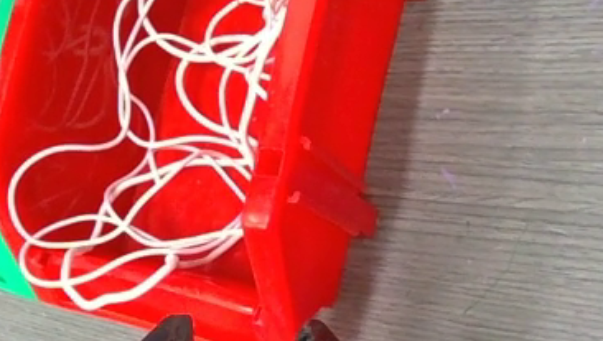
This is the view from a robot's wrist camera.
[request] Of pixel 275,122 and pixel 331,247, which has the smaller depth?
[reply] Pixel 275,122
[request] Work out how far pixel 511,76 is from pixel 5,206. Round it.
[reply] 7 inches
[request] what's the real distance pixel 275,122 to pixel 208,186
Round it.
[reply] 4 inches
